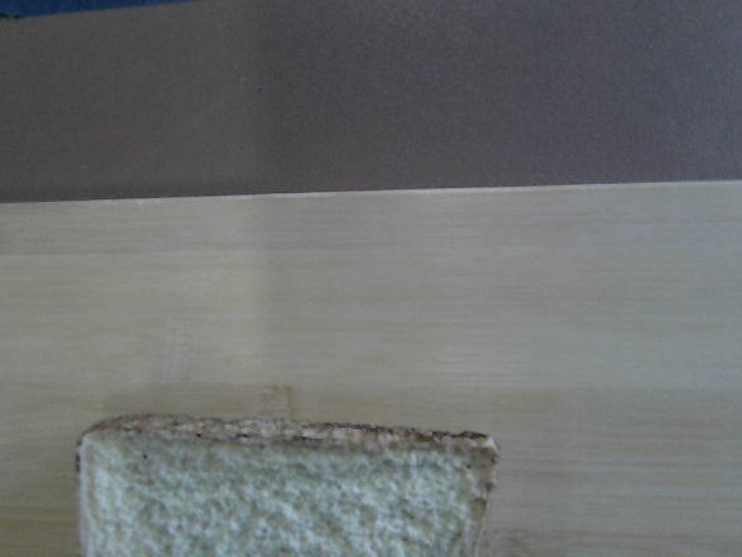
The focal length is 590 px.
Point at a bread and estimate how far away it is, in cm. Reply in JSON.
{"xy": [214, 517], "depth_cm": 16.2}
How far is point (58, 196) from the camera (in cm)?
18.9
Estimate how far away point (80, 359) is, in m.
0.175
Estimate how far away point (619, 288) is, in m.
0.160
